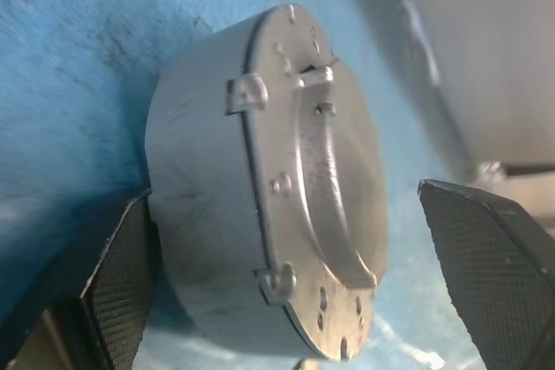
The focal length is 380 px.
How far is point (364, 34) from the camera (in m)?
0.264
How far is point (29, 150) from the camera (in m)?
0.075
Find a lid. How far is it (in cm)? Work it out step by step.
Position in the image: (317, 181)
Edges: (280, 6), (346, 358)
Span in pixels = sqrt((346 - 280)**2 + (358 - 6)**2) = 358 px
True span ~ 8.6 cm
Distance from the camera = focal length * true span / span in pixels = 380 * 8.6 / 358 = 9.1 cm
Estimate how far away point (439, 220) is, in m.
0.093
